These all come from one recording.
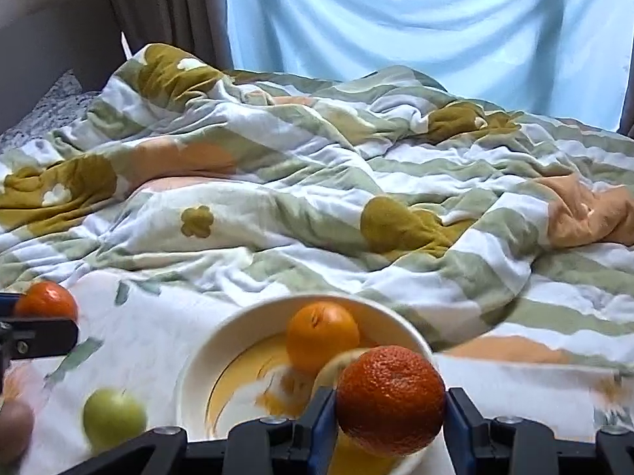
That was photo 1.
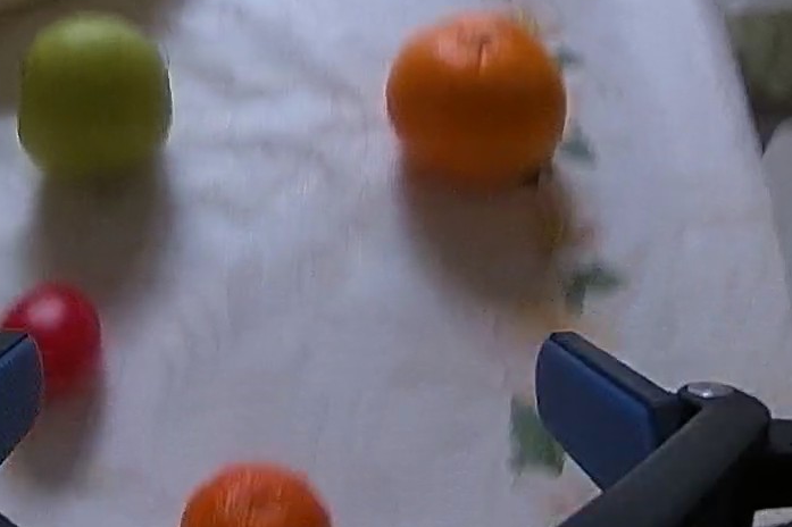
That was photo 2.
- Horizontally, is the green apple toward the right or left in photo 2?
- left
